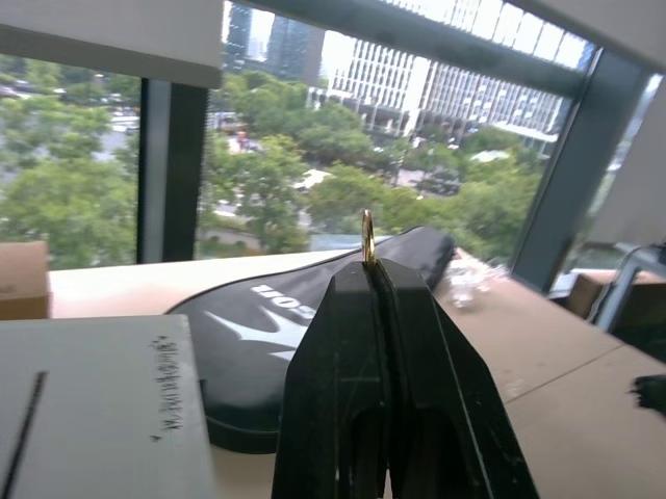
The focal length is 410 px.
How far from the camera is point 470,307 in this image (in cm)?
62.2

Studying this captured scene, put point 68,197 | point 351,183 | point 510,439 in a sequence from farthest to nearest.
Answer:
point 351,183 → point 68,197 → point 510,439

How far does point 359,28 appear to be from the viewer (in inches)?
31.03

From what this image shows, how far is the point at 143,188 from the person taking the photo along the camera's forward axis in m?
0.726

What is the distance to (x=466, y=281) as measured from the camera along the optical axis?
2.174ft

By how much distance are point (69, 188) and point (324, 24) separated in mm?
532

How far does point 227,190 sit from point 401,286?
770 millimetres

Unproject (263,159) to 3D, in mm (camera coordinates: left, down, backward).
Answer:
(142, -184, -829)

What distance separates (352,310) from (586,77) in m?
1.375

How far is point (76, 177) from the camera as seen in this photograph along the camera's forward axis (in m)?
0.680

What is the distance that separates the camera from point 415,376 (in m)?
0.061

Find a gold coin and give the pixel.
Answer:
(368,236)

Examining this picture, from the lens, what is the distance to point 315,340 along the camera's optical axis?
71mm

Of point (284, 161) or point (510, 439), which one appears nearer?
point (510, 439)

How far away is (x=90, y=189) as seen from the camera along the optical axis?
695mm

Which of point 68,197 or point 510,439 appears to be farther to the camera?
point 68,197

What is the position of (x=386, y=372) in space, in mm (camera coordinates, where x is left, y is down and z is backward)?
(-8, 19, -64)

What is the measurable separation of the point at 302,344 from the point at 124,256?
798mm
